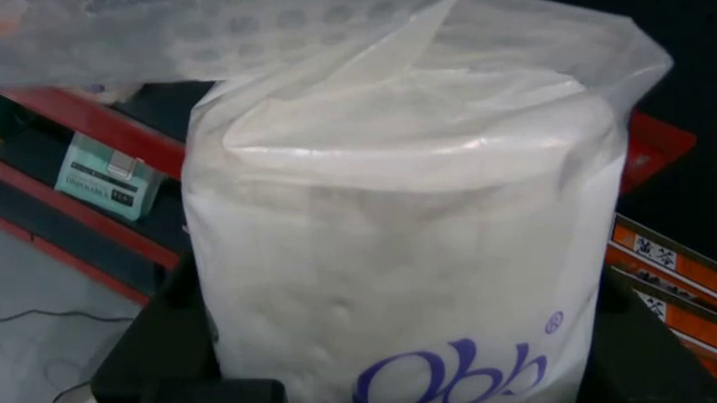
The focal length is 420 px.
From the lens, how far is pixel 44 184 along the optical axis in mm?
797

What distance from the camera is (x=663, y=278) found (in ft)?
1.18

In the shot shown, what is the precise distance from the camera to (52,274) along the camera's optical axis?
1217 millimetres

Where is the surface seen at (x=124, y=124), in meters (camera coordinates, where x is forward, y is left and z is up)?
(0.425, 0.236, 0.077)

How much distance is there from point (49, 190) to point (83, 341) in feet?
1.87

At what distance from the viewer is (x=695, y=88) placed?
44.2cm

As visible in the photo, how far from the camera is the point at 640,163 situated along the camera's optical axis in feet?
0.88

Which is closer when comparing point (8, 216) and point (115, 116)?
point (115, 116)

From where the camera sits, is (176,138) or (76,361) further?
(76,361)

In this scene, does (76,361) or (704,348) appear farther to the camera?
(76,361)

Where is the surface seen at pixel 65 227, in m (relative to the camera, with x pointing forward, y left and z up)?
(1.184, 0.825, -0.075)

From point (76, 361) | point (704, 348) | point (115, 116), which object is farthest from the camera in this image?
point (76, 361)

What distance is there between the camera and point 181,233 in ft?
2.58

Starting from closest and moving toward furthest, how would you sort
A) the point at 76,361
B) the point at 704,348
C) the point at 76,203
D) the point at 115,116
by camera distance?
the point at 704,348 < the point at 115,116 < the point at 76,203 < the point at 76,361

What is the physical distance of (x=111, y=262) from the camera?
3.828 ft

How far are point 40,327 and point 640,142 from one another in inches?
56.48

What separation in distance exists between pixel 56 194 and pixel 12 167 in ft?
0.36

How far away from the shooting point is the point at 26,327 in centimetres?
116.4

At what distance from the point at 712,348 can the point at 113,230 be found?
85.8 cm

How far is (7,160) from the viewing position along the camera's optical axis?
81.3 centimetres

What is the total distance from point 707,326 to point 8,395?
146.4 centimetres

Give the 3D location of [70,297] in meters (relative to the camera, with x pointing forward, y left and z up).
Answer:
(1.198, 0.818, -0.273)

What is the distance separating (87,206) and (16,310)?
0.67 meters
